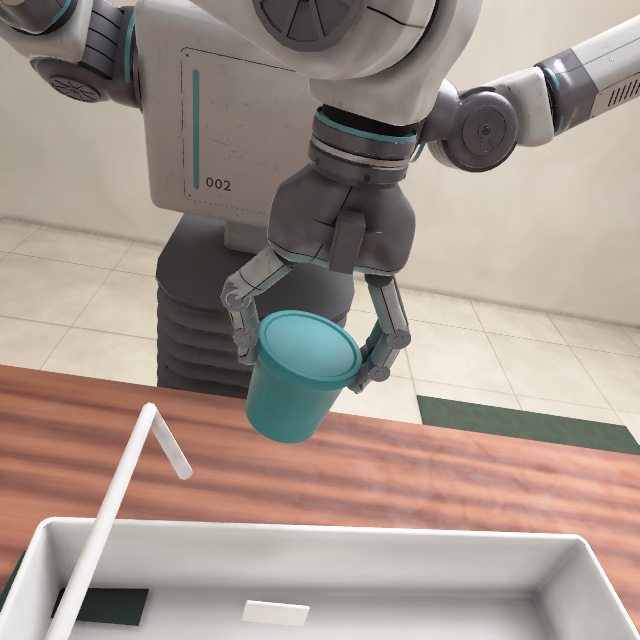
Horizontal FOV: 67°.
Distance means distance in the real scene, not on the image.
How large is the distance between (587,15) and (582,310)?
1.449 m

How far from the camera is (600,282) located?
2578 millimetres

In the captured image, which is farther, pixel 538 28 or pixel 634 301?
pixel 634 301

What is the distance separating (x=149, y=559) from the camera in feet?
1.351

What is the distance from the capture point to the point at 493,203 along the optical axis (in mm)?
2330

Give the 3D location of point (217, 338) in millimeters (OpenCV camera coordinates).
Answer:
(-158, 29, 741)

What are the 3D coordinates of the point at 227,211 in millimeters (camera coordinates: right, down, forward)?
(-136, -159, 707)

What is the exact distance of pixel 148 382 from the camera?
1.673 metres

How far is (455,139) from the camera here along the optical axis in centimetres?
61.8

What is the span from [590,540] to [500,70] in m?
1.972

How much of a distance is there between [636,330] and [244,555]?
2.973 metres

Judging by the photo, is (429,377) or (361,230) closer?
(361,230)

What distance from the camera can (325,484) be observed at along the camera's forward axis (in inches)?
22.85

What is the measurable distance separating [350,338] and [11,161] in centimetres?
244.9

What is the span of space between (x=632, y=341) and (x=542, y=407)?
40.48 inches

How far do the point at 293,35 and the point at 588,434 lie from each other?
2.098m

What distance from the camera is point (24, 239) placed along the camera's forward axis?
226.3 cm

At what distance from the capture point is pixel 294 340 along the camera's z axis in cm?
36.5

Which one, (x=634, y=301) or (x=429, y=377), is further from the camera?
(x=634, y=301)

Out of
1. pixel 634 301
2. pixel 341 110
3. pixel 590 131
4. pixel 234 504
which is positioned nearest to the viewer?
pixel 341 110

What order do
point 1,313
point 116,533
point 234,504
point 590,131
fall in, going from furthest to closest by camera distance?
1. point 590,131
2. point 1,313
3. point 234,504
4. point 116,533

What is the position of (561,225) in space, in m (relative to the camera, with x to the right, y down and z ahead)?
(1.201, -0.470, 2.394)

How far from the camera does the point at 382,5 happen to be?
171 mm
